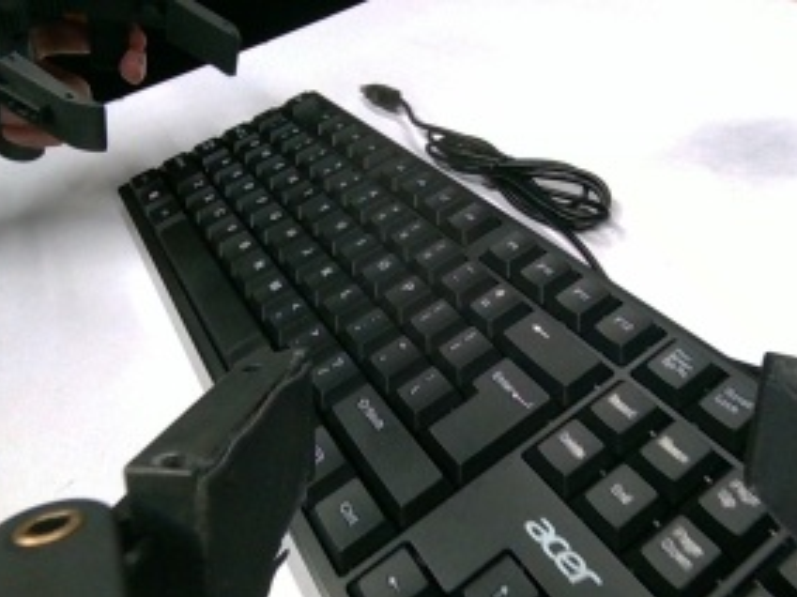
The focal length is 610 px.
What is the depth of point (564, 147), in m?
0.311
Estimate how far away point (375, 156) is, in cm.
29.7
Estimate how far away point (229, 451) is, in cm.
6.8
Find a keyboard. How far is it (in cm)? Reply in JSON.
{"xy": [539, 533], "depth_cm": 15.3}
